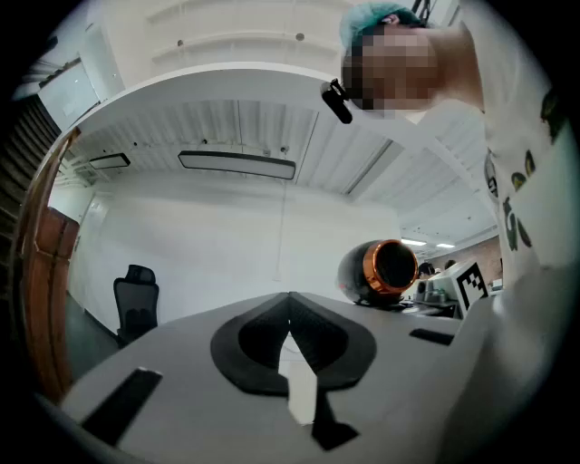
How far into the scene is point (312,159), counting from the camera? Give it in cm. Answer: 156.6
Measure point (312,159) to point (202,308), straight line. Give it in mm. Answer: 2134
